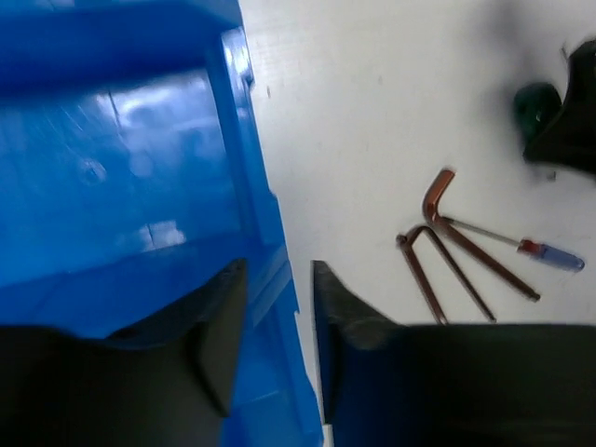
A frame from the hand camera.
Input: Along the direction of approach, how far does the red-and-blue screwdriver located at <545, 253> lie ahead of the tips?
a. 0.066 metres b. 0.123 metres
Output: b
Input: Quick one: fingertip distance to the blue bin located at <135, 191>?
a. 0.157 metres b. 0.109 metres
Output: a
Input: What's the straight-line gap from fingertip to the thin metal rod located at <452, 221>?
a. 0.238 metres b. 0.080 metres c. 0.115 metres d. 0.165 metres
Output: a
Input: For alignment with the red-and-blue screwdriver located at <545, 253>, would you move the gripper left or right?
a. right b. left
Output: a
